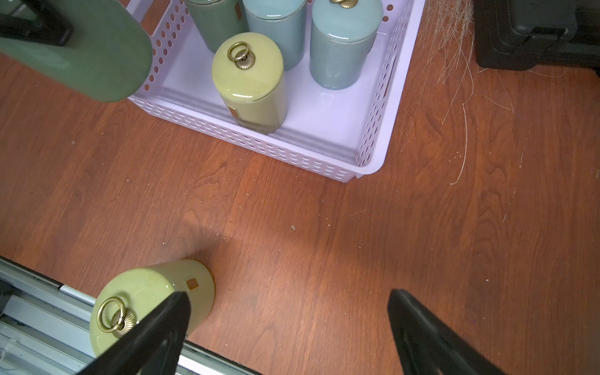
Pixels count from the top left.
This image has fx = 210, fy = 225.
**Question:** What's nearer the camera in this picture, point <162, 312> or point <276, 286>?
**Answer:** Point <162, 312>

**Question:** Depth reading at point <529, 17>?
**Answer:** 9.9 in

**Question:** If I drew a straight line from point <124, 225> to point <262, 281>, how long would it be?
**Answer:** 7.8 in

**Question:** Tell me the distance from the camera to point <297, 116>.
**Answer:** 12.0 in

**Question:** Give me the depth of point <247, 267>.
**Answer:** 10.4 in

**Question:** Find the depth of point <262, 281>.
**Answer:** 10.3 in

